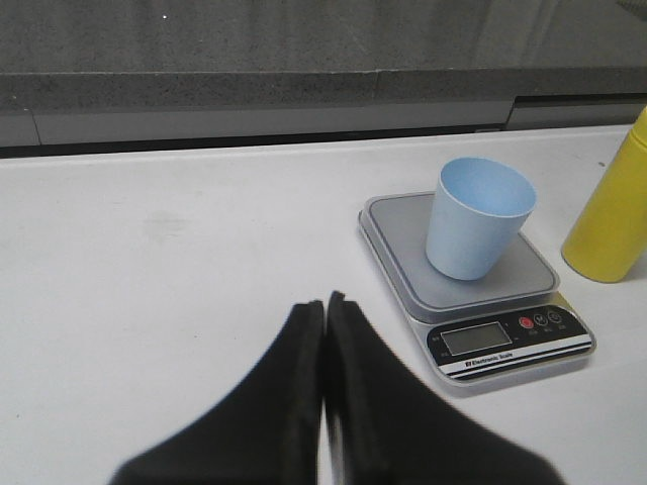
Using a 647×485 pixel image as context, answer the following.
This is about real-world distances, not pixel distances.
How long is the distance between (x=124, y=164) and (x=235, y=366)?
28.8cm

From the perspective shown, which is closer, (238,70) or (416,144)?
(238,70)

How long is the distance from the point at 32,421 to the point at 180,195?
252 mm

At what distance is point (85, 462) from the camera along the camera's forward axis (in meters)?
0.313

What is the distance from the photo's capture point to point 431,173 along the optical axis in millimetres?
603

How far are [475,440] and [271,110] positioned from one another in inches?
21.83

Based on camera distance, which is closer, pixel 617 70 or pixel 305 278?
pixel 305 278

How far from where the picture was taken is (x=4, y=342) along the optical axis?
370 millimetres

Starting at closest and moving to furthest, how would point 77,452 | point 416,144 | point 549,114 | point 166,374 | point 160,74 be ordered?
1. point 77,452
2. point 166,374
3. point 160,74
4. point 416,144
5. point 549,114

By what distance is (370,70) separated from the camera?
0.577 m

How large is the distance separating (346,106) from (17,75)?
0.348 meters

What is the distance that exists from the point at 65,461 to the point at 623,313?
0.467m

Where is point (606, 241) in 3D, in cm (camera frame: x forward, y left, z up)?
(46.6, -26.2, -2.0)

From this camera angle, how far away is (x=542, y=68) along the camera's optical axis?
25.30 inches

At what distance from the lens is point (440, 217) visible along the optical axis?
1.267ft

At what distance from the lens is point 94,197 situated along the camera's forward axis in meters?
0.502

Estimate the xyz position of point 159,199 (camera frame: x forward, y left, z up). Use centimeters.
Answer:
(51.0, 16.9, 2.1)

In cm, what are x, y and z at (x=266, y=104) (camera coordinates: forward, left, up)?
(57.0, 6.6, 13.3)

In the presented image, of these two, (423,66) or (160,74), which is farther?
(423,66)

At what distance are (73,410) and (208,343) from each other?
0.100 meters

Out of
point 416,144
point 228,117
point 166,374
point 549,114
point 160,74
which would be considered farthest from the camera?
point 549,114

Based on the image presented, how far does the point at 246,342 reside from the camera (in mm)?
392

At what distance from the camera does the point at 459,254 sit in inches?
15.45
